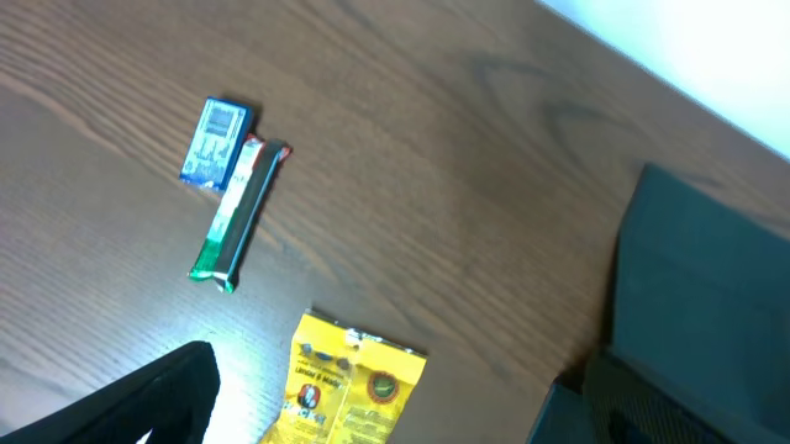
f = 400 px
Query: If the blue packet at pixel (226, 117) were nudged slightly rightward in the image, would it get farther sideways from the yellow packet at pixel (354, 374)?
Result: no
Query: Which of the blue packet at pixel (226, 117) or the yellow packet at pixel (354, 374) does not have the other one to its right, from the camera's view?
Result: the yellow packet
